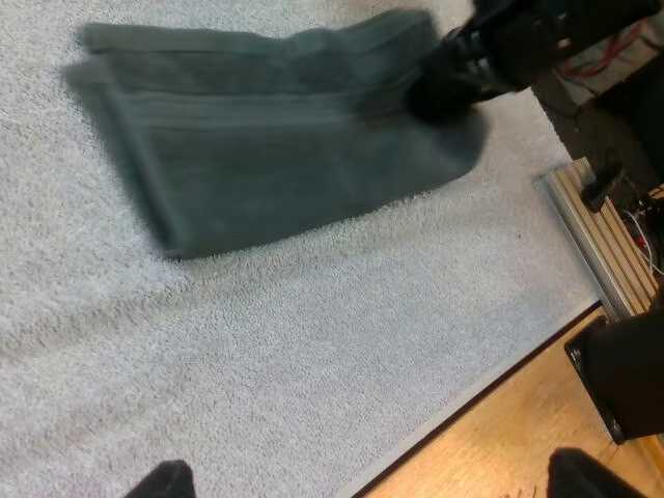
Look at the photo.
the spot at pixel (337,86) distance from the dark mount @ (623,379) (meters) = 0.29
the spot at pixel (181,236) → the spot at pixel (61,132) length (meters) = 0.08
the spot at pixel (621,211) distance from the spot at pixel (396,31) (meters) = 0.92
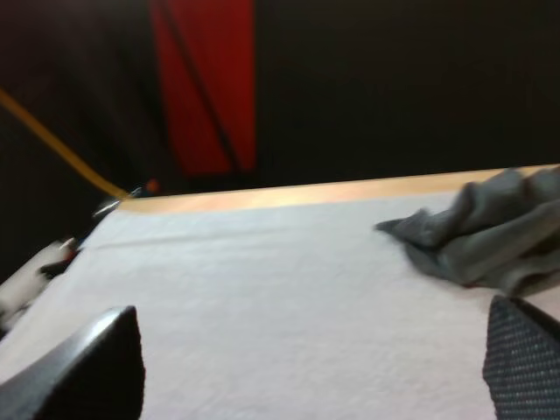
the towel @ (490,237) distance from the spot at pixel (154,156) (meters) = 1.08
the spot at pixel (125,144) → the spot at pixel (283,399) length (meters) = 0.99
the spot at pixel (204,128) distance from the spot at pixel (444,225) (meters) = 0.97
